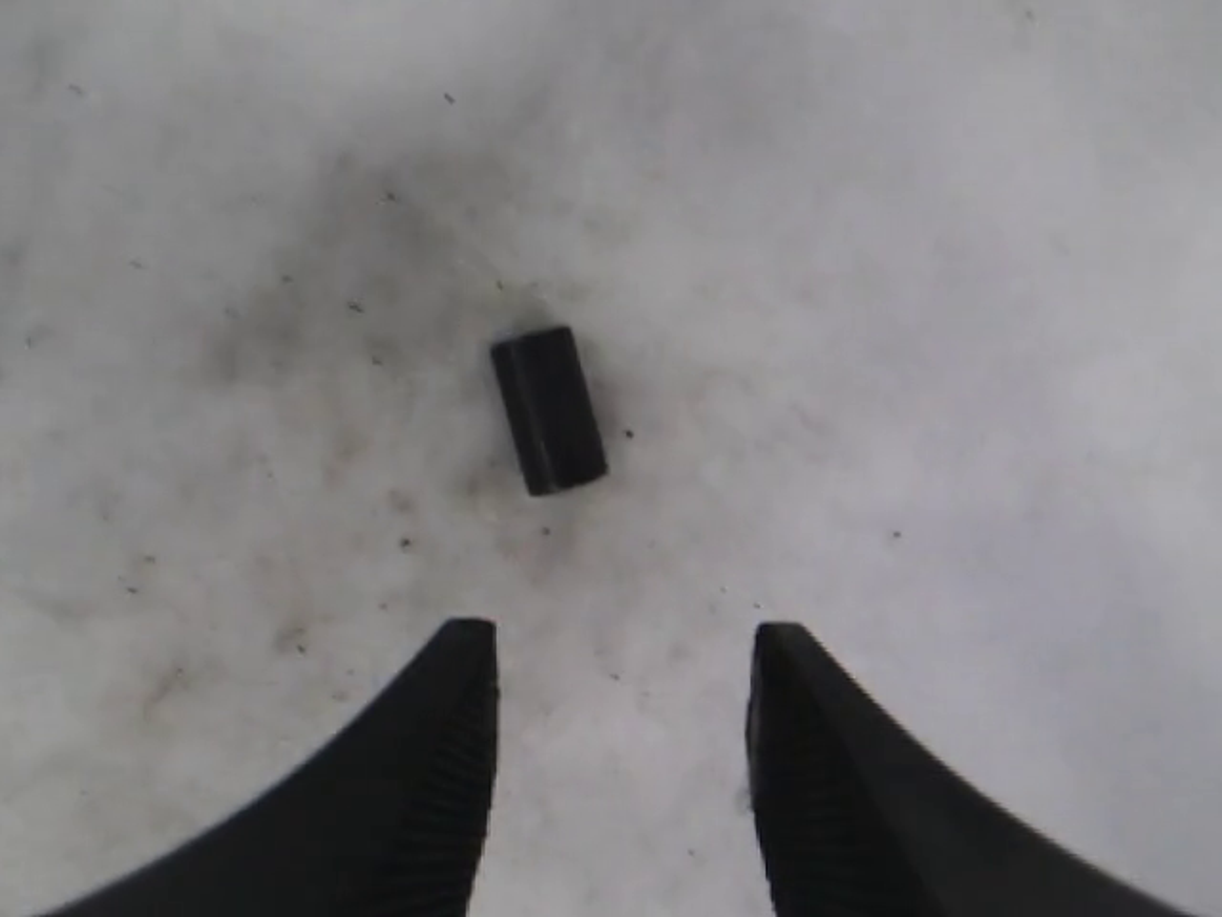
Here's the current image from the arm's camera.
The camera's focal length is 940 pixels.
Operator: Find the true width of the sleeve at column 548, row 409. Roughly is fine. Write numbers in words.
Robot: Two centimetres.
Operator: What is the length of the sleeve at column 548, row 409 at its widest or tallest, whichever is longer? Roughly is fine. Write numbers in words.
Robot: Three centimetres.
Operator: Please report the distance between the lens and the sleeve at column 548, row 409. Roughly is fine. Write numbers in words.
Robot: Twenty centimetres.
